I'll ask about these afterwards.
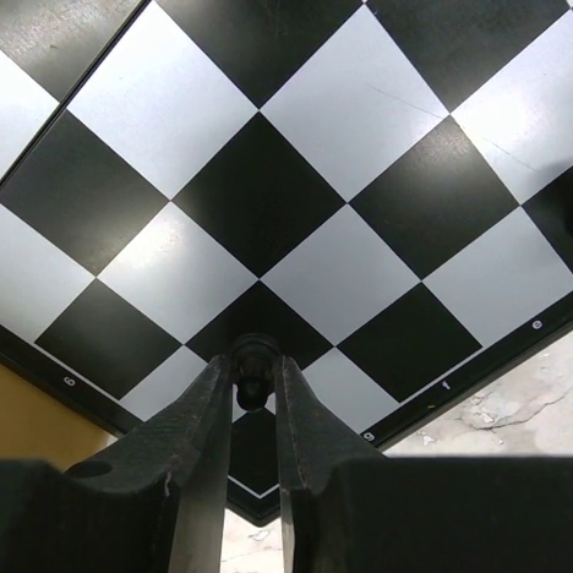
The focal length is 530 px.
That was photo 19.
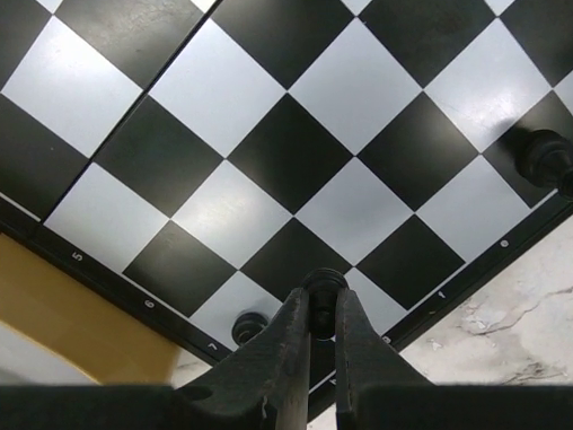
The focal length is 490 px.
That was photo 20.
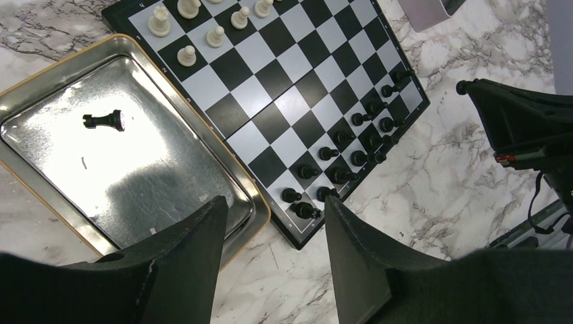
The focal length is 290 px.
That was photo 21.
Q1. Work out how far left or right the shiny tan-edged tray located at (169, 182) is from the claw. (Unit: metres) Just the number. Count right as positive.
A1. -0.10

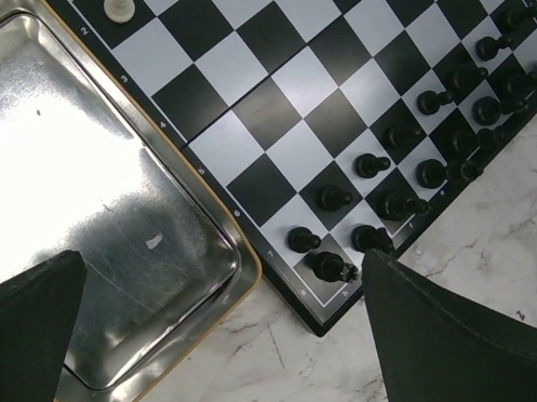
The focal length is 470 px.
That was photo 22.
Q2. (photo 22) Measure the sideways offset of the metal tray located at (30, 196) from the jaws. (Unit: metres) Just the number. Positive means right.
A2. -0.11

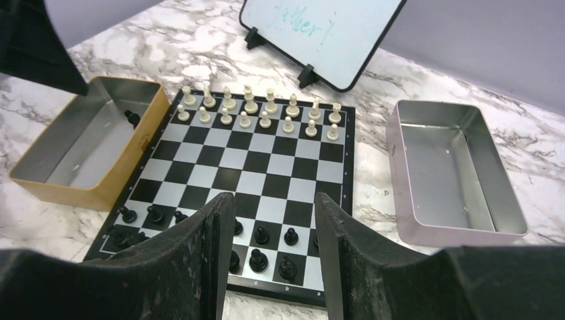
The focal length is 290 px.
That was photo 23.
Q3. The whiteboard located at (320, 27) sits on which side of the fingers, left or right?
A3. right

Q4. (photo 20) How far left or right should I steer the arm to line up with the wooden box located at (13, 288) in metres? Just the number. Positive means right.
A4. -0.11

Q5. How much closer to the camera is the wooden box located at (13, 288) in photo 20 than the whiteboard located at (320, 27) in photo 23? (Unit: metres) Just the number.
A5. 0.30

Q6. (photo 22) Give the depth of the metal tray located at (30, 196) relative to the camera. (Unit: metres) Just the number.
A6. 0.25

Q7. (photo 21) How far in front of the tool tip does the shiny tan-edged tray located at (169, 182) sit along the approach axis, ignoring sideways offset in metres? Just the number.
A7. 0.08

